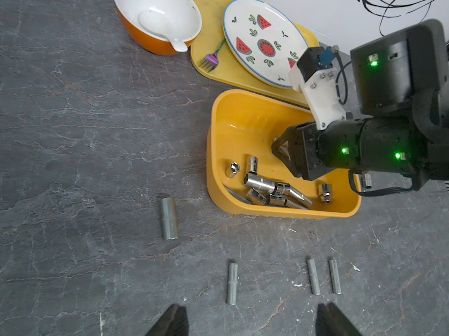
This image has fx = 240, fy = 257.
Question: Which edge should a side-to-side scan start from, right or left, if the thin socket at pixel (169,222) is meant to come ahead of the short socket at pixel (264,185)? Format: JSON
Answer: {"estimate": "left"}

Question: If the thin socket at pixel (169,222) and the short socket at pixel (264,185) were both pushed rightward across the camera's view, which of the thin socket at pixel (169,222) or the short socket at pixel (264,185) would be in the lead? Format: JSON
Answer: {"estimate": "the short socket"}

